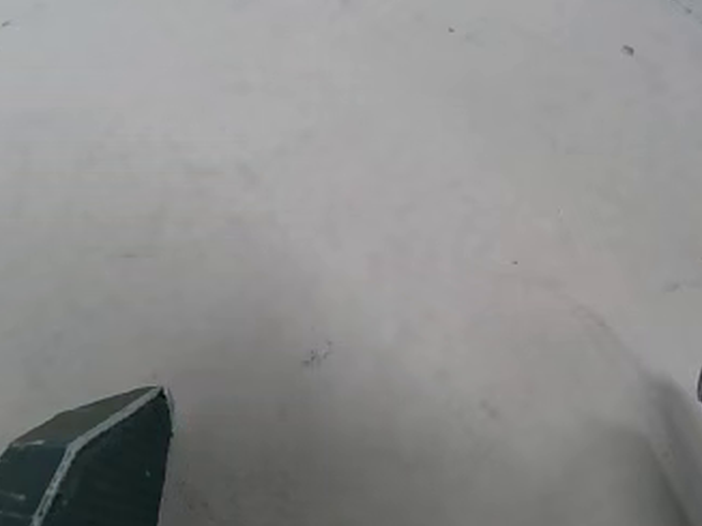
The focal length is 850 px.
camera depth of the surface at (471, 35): 15.9 cm
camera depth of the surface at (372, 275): 12.2 cm
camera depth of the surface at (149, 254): 12.3 cm
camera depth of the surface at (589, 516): 9.9 cm
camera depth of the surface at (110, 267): 12.1 cm
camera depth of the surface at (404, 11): 16.3 cm
